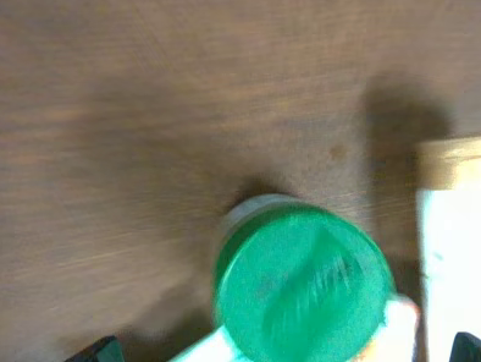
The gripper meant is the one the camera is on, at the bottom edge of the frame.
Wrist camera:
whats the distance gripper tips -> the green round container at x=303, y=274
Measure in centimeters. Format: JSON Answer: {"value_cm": 4.8}
